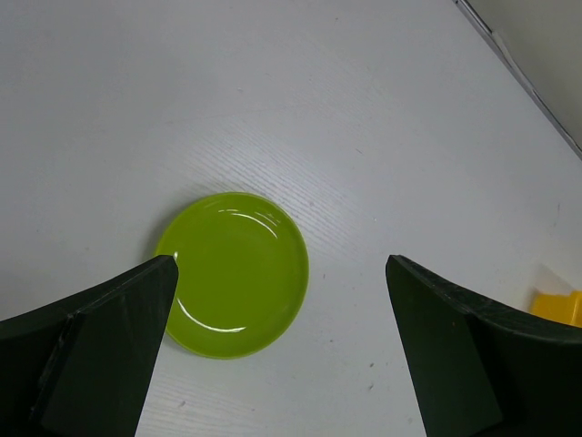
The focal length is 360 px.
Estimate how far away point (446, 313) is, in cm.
9.4
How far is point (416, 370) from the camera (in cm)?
11.8
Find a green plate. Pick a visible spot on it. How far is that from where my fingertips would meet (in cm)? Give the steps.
Where the fingertips would meet: at (279, 262), depth: about 14.9 cm
Green plate: at (235, 245), depth: about 32.9 cm
Ahead = object depth - fingertip depth = 32.9 - 14.9 = 18.0 cm
Right of the fingertips: about -4.8 cm
Down from the fingertips: about 0.4 cm
Straight-line distance = sqrt(ahead^2 + right^2 + down^2) = sqrt(18.0^2 + (-4.8)^2 + 0.4^2) = 18.6 cm
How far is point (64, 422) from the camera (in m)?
0.080
